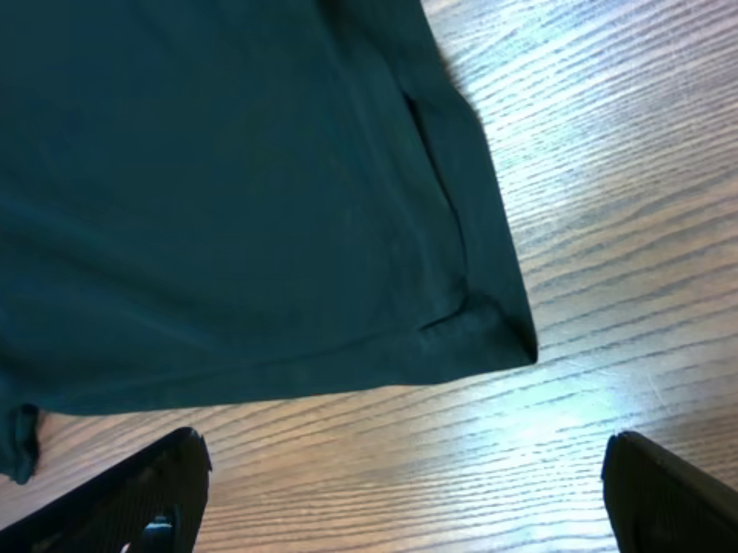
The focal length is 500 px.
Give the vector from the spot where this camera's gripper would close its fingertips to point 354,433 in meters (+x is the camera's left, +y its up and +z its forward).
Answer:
(0.015, -0.059, 0.204)

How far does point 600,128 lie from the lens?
0.216m

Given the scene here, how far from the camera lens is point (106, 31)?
297mm

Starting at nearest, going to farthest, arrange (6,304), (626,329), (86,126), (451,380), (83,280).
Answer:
(626,329), (451,380), (86,126), (83,280), (6,304)

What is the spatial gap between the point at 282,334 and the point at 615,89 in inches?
8.45

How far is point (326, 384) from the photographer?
293mm

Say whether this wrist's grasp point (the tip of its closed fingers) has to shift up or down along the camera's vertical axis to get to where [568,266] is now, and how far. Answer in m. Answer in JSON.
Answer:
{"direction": "up", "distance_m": 0.039}

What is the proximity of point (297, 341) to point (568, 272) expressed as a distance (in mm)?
154

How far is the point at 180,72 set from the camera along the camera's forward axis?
0.937 ft

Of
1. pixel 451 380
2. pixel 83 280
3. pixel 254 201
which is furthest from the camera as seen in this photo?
pixel 83 280

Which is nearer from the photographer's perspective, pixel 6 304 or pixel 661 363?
pixel 661 363

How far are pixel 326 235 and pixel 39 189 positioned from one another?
20.9 centimetres

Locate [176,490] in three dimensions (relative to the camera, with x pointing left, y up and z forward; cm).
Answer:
(3.2, -3.6, 8.5)

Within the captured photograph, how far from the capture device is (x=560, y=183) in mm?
227

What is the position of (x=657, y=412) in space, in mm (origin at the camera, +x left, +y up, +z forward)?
(-141, -66, 232)

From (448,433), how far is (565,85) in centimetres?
18.9

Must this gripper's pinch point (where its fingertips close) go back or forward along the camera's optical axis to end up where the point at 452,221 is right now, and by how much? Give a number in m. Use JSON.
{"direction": "forward", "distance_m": 0.151}

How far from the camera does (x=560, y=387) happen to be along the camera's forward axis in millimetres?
247

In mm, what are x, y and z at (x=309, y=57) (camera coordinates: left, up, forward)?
(30, 112, 256)

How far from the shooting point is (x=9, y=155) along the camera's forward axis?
0.345m

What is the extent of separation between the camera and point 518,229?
0.781 ft

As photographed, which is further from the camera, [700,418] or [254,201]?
[254,201]

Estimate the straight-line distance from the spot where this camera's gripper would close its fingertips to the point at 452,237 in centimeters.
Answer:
16.6

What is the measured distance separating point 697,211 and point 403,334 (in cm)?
15.1

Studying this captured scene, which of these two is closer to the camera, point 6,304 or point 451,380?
point 451,380

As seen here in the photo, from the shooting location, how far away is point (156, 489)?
0.258 feet
